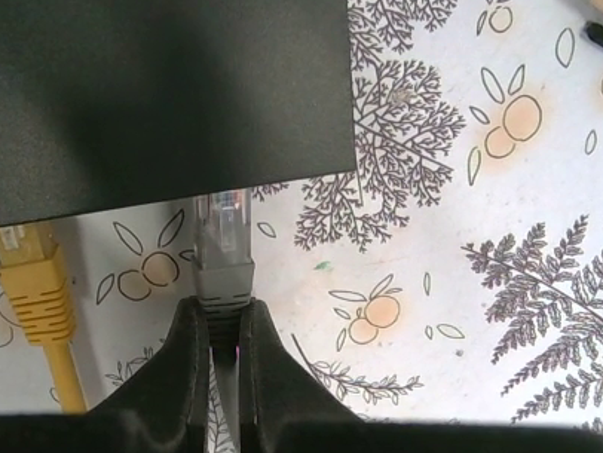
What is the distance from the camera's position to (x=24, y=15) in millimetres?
94

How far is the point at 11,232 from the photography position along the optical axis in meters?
0.12

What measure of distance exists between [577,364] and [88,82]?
0.523ft

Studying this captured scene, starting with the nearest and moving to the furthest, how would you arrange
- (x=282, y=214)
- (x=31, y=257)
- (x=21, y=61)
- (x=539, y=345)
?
(x=21, y=61)
(x=31, y=257)
(x=282, y=214)
(x=539, y=345)

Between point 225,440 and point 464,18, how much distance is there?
127 mm

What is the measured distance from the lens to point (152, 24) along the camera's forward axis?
99 millimetres

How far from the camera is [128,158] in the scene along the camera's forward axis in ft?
0.35

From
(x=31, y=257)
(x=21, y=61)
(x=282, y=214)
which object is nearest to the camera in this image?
(x=21, y=61)

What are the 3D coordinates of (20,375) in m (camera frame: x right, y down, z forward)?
(-0.075, 0.040, 0.147)

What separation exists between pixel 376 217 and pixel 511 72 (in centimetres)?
4.6

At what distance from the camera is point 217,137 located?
0.11m

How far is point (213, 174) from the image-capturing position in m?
0.11

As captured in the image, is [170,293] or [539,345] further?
[539,345]

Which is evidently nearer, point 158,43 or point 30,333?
point 158,43

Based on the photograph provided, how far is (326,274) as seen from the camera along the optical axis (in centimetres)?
15.3

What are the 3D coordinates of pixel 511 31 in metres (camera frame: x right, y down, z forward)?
(0.047, -0.044, 0.139)

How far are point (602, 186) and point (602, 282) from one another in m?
0.03

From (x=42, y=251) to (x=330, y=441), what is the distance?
0.10 meters

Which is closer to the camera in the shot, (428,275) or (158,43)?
(158,43)

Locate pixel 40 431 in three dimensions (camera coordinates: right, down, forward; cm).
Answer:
(-1.5, 1.2, 3.2)

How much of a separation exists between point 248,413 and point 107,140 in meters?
0.06

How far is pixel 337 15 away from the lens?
105mm

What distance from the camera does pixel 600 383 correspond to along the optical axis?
0.19 metres
